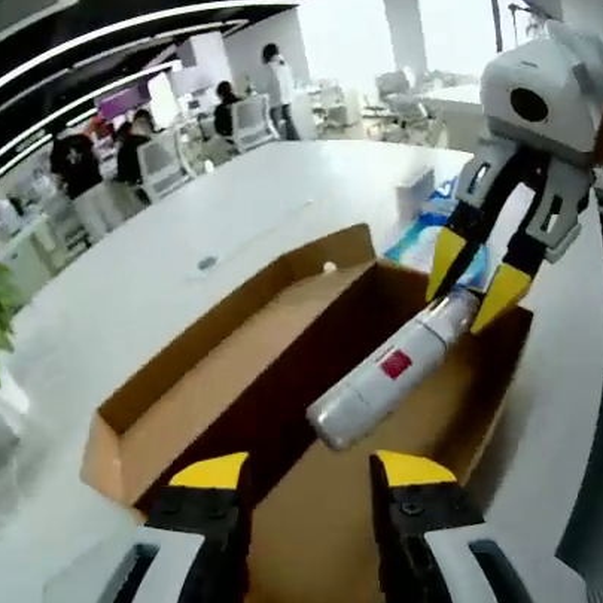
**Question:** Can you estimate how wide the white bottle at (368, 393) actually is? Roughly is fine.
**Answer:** about 29 mm

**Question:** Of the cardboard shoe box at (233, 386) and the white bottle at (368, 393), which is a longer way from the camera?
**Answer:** the cardboard shoe box

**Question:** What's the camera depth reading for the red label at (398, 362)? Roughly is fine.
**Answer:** about 163 mm

